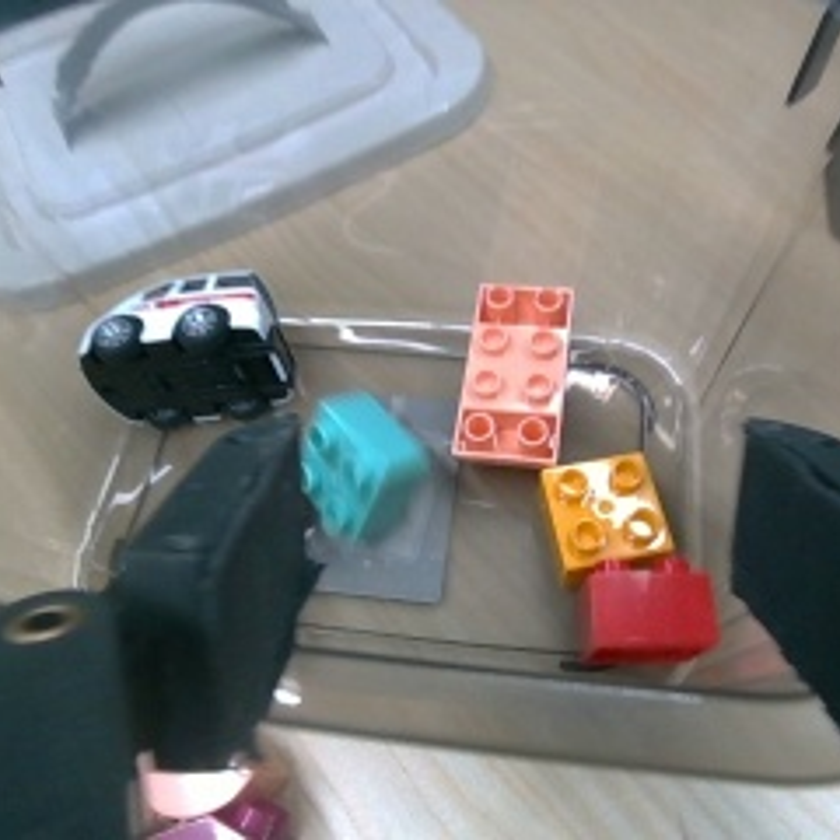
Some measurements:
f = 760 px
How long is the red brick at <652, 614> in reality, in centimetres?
3.4 cm
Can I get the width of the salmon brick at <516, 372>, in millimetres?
31 mm
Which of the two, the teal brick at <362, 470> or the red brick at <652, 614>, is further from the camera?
the teal brick
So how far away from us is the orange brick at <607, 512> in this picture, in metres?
0.218 m
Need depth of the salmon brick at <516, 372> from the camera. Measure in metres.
0.241 m
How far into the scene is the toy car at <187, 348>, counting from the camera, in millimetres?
233 mm
